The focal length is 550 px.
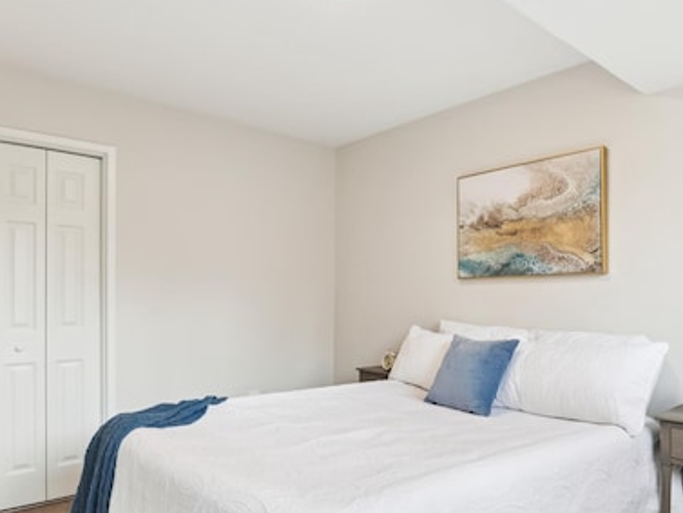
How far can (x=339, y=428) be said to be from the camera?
2138mm

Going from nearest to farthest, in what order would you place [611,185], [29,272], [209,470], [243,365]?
[209,470]
[611,185]
[29,272]
[243,365]

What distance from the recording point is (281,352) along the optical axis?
4199mm

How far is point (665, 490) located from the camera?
209cm

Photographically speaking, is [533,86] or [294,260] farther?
[294,260]

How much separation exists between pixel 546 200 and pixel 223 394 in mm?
2522

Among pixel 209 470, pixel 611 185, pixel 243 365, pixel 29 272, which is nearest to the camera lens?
pixel 209 470

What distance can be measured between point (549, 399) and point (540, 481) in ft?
2.30

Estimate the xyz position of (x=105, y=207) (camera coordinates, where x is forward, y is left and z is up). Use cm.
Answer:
(352, 144, 29)

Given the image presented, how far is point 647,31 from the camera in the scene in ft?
6.60

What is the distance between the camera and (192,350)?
12.5ft

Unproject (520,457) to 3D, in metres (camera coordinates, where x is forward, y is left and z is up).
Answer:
(1.72, -0.59, -0.66)

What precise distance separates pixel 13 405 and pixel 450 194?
2896mm

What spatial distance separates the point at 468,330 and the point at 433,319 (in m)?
0.60

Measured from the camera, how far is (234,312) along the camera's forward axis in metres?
3.99

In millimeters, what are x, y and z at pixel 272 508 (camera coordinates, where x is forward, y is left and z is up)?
(1335, 169, -629)

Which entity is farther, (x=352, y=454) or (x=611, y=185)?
(x=611, y=185)

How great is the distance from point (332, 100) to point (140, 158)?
1286 mm

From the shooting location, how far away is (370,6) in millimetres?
2413

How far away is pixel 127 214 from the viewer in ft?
11.7

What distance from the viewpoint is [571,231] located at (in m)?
2.86

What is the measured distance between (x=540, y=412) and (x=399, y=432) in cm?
73

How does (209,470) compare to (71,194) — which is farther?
(71,194)
